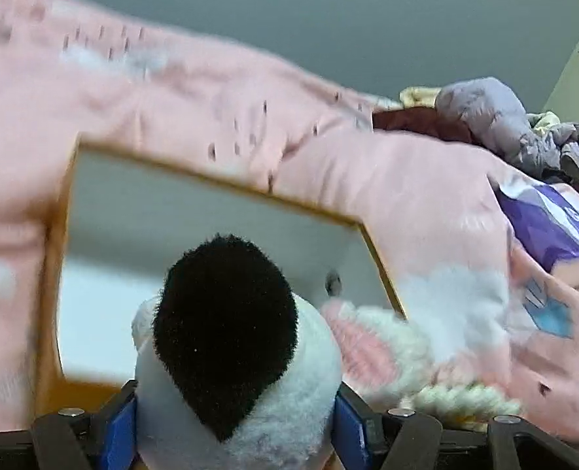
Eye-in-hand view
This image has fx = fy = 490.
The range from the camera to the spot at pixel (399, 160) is 0.581 metres.
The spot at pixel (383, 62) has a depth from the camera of 2.197 metres.
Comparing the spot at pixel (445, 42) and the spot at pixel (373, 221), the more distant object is the spot at pixel (445, 42).
